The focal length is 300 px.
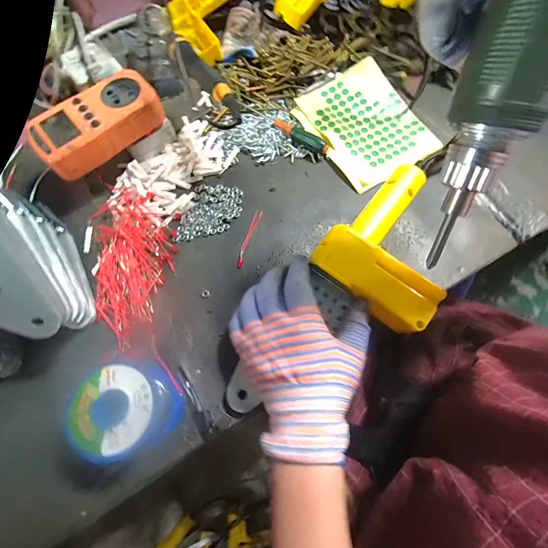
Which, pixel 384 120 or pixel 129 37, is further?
pixel 129 37

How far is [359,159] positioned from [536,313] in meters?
1.115

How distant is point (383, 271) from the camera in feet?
0.856

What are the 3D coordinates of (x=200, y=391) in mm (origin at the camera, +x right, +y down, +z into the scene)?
(-68, 108, 276)

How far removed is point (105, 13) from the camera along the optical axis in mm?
444

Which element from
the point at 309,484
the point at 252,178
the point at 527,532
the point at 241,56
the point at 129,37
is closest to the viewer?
the point at 527,532

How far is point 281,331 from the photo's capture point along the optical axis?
0.226m

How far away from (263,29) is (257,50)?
5.6cm

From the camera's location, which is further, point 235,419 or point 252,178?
point 252,178

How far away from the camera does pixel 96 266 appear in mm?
318

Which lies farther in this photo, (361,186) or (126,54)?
(126,54)

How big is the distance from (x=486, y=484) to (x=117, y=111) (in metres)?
0.424

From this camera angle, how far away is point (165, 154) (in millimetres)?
352

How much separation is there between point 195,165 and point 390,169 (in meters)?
0.231

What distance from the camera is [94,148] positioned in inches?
11.82

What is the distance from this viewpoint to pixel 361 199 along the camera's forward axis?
34.6 centimetres

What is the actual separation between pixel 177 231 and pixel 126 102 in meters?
0.139

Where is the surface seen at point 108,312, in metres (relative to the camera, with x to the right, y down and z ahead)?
(-0.165, 0.039, 0.299)

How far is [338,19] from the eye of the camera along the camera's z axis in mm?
442

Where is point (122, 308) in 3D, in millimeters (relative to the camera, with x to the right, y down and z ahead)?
(-150, 34, 299)

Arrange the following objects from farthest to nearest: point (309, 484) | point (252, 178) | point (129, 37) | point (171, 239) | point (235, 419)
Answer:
point (129, 37)
point (252, 178)
point (171, 239)
point (235, 419)
point (309, 484)

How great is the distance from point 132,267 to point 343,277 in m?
0.213

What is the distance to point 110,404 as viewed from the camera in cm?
21.8
